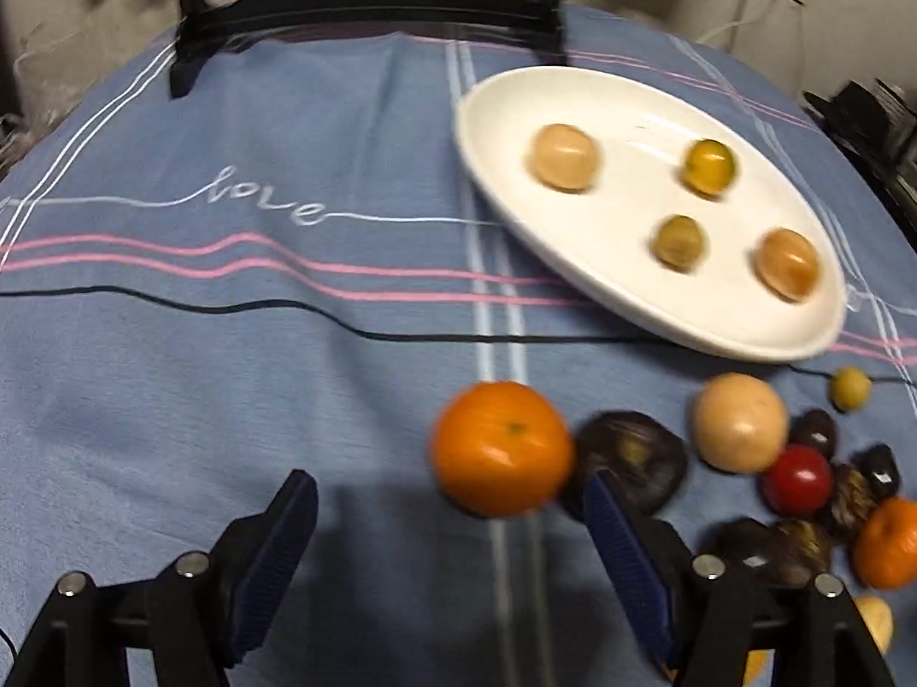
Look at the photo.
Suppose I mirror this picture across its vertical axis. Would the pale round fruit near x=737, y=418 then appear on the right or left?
left
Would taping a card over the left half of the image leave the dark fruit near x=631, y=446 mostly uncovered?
yes
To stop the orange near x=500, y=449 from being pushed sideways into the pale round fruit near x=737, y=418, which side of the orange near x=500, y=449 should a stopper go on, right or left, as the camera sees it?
right
